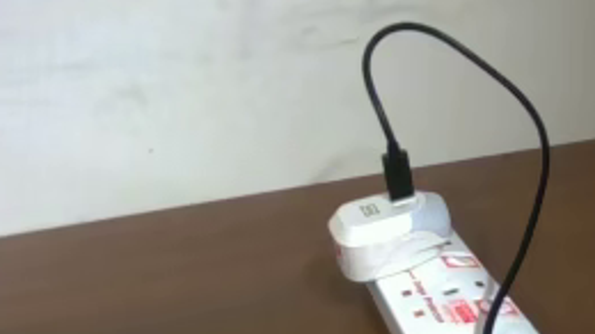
<question>Could you check if the spot at pixel column 296, row 62 is closer to the camera than 30 cm? Yes or no?</question>
<answer>no</answer>
<question>Compute the depth of the spot at pixel column 271, row 81 in camera coordinates.</question>
<answer>61.6 cm</answer>
<question>I'm wondering how far the spot at pixel column 520, row 110 is from the spot at pixel column 296, row 62.</question>
<answer>19.2 cm</answer>
<question>What is the distance between the camera and the spot at pixel column 520, row 110?</question>
<answer>62.3 cm</answer>
<question>Tell me the distance from the viewpoint to the spot at pixel column 17, row 209.</question>
<answer>65.6 cm</answer>
<question>Can you tell how far the spot at pixel column 477, row 227 is from the camera?</question>
<answer>52.5 cm</answer>
<question>Distance, the spot at pixel column 271, row 81 to the spot at pixel column 17, row 209?</question>
<answer>23.3 cm</answer>
